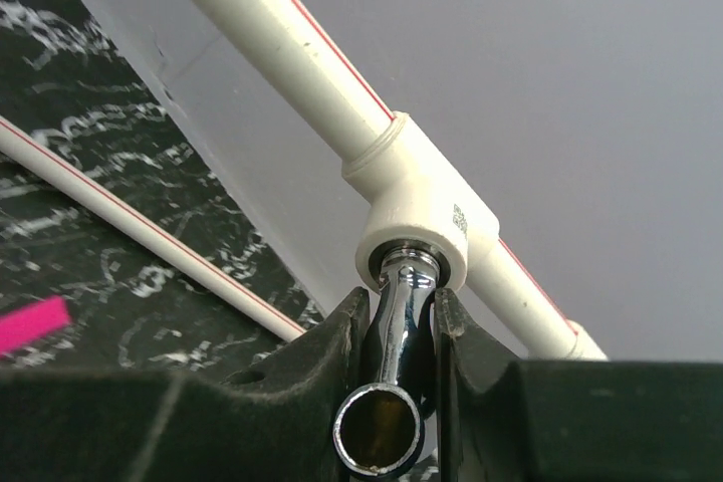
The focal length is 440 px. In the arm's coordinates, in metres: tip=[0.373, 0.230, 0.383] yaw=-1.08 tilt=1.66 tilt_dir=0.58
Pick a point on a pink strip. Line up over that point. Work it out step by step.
Pink strip: at (31, 321)
Going straight down, the gripper lands at: (401, 296)
Offset right in the image ≈ -0.081 m
Offset up in the image ≈ 0.122 m (measured parallel to the ground, though from here the point appears below the landing spot)
Image right, in the arm's axes = (cos(yaw), sin(yaw)) = (cos(-1.08), sin(-1.08)) = (0.471, -0.882)
Image up, in the arm's axes = (-sin(yaw), cos(yaw)) = (0.882, 0.471)
Move = offset right × image right + offset up × image up = -0.081 × (0.471, -0.882) + 0.122 × (0.882, 0.471) = (0.069, 0.129) m
New position = tip + move = (0.373, 0.230) + (0.069, 0.129) = (0.442, 0.359) m
Distance to move = √(0.069² + 0.129²) = 0.146 m
Lined up to begin with (within 0.02 m)? 0.146 ≥ 0.02, so no
